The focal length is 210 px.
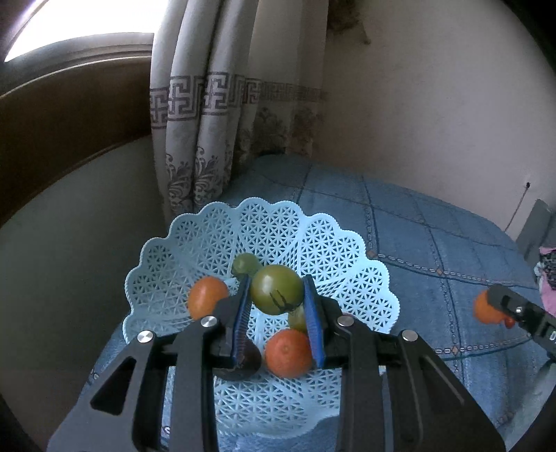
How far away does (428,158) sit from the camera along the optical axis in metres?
0.91

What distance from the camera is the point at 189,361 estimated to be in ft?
0.18

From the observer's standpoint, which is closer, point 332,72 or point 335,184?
point 335,184

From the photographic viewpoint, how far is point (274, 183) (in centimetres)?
36.8

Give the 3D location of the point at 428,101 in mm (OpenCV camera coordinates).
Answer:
(786, -657, 743)

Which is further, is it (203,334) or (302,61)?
(302,61)

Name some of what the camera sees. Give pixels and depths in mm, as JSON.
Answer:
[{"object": "round green fruit", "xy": [277, 294], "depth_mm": 105}, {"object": "lattice basket", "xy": [334, 257], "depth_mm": 217}]

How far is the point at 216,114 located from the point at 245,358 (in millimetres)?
228

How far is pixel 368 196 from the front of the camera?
1.282 ft

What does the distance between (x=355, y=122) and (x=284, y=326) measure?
108.6 cm

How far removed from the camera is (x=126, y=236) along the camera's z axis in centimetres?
24.3

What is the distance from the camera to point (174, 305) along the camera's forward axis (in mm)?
163

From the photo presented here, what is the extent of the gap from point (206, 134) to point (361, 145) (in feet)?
3.36

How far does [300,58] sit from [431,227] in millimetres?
570

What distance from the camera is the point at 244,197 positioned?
31.2cm

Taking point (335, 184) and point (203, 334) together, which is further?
point (335, 184)

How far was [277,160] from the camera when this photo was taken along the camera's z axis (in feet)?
1.53

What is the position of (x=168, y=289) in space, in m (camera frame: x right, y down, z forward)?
(-0.095, 0.054, 0.167)
